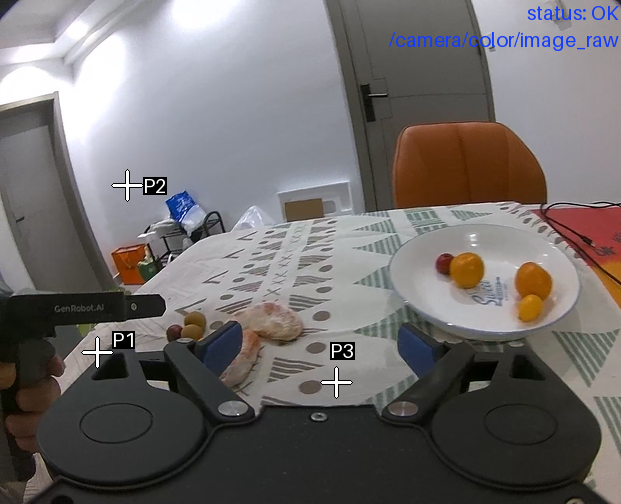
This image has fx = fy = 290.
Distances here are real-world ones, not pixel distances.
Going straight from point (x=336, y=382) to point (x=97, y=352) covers 0.32 m.
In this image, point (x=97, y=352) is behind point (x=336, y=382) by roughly 0.07 m.
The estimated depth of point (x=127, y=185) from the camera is 2.01 m.
